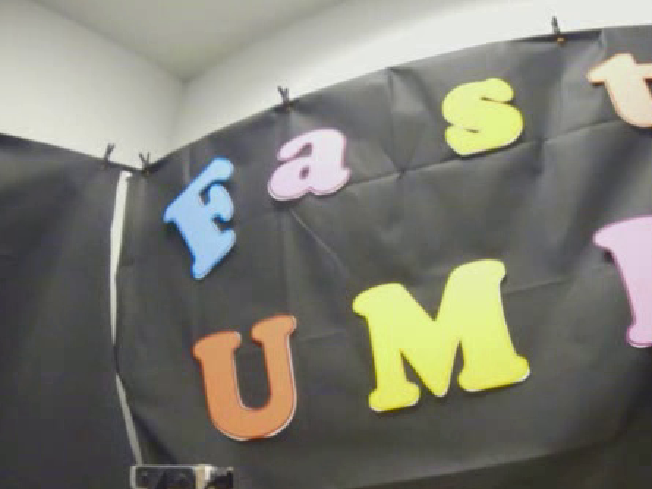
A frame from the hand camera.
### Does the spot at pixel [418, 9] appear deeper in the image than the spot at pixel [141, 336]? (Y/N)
Y

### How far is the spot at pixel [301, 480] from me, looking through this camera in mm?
961 mm

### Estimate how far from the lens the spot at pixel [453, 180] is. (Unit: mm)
1100 mm

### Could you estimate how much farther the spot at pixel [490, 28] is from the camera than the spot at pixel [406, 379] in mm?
499 mm

